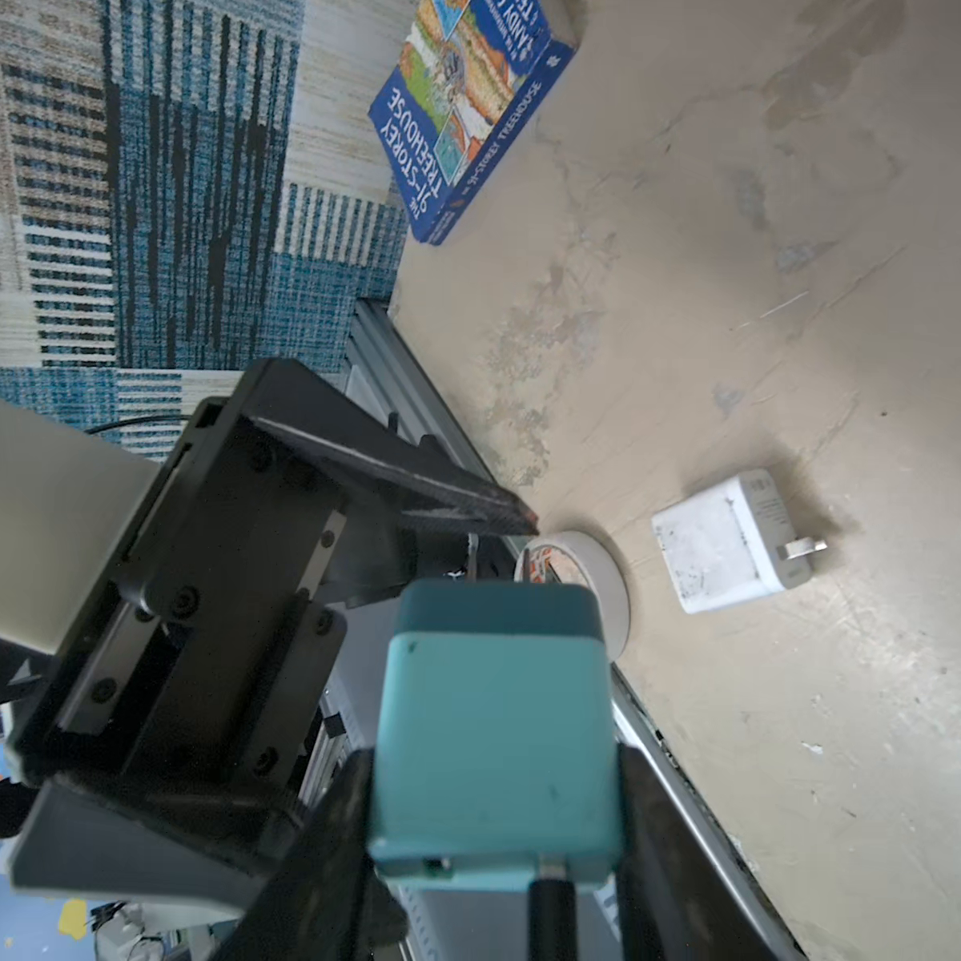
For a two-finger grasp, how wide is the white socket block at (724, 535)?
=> The white socket block at (724, 535): about 6.1 cm.
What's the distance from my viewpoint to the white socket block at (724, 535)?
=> Depth: 26.1 cm.
